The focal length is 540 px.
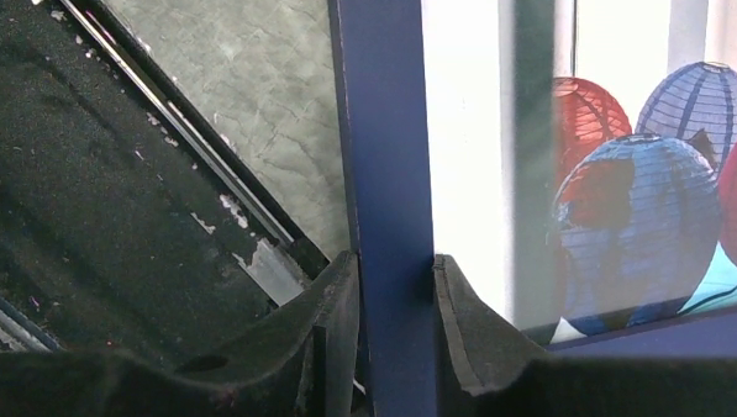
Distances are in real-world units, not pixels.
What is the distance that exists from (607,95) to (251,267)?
115 mm

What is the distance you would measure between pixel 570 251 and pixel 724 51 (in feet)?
0.255

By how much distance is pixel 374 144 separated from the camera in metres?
0.137

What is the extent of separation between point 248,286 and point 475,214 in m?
0.069

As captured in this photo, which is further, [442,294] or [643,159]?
[643,159]

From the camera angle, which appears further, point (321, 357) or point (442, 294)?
point (442, 294)

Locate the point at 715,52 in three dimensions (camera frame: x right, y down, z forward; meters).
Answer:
(0.106, -0.048, 0.153)

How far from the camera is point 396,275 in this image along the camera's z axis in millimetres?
146

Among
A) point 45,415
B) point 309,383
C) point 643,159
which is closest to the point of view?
point 45,415

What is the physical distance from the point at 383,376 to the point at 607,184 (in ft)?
0.290

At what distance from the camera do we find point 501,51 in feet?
0.468

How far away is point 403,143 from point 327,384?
66 mm

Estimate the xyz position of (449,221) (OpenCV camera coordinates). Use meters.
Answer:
(0.024, 0.004, 0.152)

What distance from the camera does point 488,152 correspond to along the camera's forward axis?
5.85 inches

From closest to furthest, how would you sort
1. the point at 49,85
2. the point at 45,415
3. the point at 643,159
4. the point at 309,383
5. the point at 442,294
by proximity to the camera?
the point at 45,415
the point at 309,383
the point at 442,294
the point at 49,85
the point at 643,159

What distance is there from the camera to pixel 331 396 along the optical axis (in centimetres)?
9.9

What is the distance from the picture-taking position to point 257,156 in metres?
0.151

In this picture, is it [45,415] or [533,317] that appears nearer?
[45,415]

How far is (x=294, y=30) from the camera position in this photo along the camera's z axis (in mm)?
144

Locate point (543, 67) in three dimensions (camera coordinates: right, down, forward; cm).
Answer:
(4.9, -4.0, 14.6)

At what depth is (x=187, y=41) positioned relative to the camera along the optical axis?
141 mm

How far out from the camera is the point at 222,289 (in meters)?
0.157

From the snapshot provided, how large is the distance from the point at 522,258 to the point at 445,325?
73 millimetres
